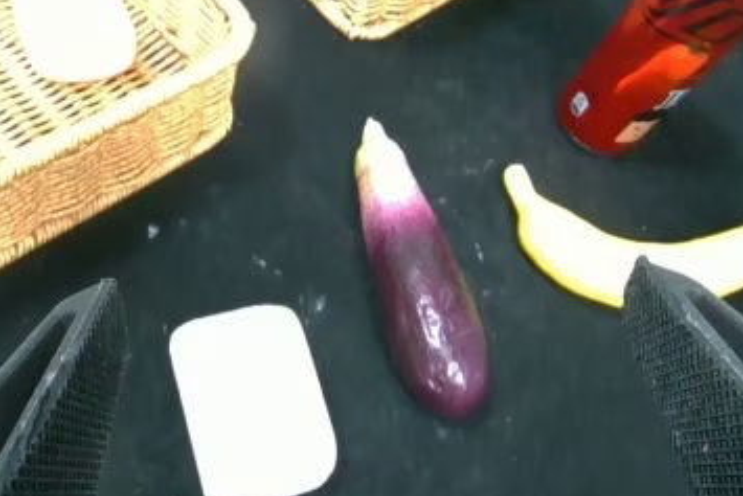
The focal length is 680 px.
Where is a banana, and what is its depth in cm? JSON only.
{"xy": [580, 256], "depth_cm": 36.4}
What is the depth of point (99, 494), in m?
0.28
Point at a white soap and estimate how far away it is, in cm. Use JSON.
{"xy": [245, 377], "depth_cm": 29.6}
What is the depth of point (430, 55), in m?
0.43
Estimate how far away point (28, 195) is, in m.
0.28
